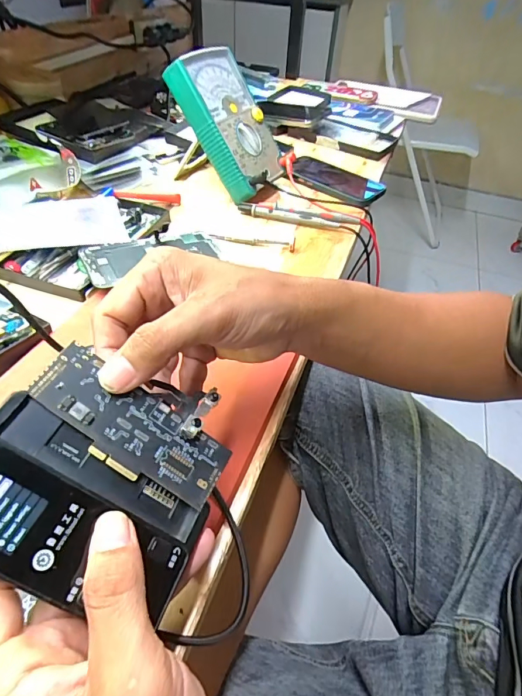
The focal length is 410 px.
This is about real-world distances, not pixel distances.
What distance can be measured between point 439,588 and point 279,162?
0.527 meters

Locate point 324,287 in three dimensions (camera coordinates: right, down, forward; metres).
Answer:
(0.038, -0.036, 0.248)

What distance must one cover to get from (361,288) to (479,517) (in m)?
0.267

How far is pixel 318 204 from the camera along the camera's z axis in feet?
1.754

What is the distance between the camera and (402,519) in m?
0.382

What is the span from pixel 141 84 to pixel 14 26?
0.246 metres

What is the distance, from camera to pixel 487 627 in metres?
0.312

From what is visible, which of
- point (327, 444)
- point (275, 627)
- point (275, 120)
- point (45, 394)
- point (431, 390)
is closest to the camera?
point (45, 394)

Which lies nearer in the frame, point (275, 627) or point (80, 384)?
point (80, 384)

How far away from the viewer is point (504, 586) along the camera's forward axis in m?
0.336

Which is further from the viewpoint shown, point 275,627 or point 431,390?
point 275,627

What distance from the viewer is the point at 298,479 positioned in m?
0.399

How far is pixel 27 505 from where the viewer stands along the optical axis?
0.169 metres

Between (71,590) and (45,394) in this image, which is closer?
(71,590)

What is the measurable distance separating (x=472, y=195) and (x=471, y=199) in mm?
22

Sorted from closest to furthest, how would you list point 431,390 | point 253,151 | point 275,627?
point 431,390
point 253,151
point 275,627

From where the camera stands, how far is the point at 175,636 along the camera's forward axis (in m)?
0.205

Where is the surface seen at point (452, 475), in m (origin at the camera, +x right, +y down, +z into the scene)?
(0.185, 0.123, 0.399)

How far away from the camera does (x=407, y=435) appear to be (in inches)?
15.84

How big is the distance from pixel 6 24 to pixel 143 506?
2.742 feet

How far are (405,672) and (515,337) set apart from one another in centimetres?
29.7

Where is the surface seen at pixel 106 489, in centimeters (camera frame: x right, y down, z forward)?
(-7.0, 6.4, 18.6)

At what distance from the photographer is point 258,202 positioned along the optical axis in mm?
526
